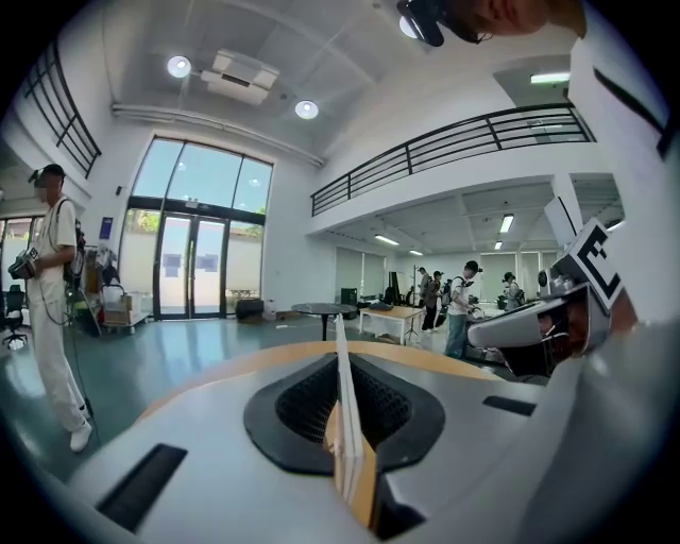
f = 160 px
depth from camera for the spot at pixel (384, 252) 645.3cm
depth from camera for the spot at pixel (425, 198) 206.1cm
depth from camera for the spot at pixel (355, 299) 508.5cm
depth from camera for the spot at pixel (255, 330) 274.6cm
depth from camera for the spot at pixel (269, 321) 344.1cm
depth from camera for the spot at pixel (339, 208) 334.6cm
